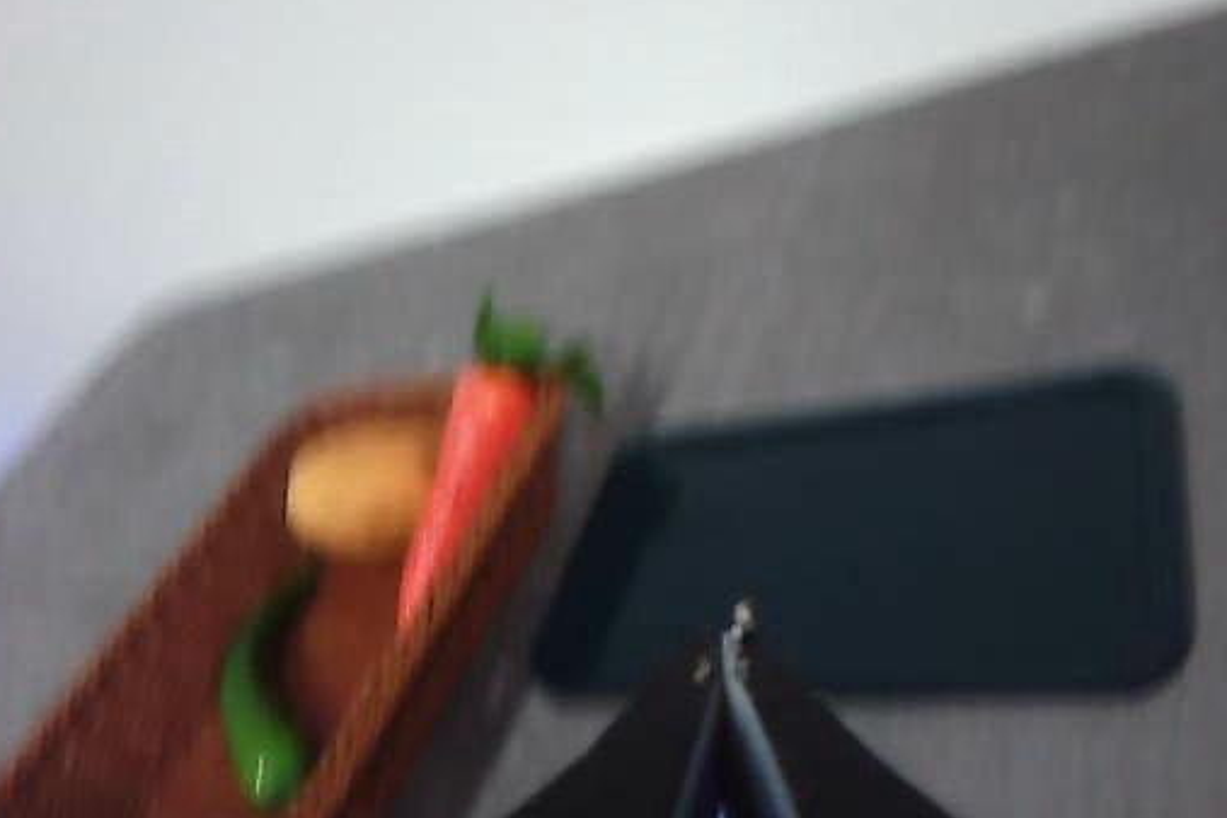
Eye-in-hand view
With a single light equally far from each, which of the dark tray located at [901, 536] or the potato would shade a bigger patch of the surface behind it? the dark tray
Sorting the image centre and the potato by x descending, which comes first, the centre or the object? the centre
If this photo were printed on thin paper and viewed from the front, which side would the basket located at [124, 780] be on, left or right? left
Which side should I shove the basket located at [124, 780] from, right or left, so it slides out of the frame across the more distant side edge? left
